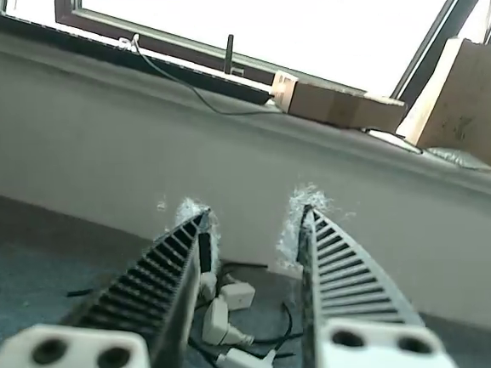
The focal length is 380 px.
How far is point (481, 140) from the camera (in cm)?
58.8
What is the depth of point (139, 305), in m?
0.090
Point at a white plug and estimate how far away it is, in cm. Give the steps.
Pixel: (237, 295)
Opposite edges: (235, 283), (240, 309)
Apparent size = √((240 - 235)² + (309 - 283)²) = 26 px
Physical size ≈ 3.6 cm
Distance = focal length × physical size / apparent size = 380 × 3.6 / 26 = 52.6 cm
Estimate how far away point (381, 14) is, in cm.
75.1
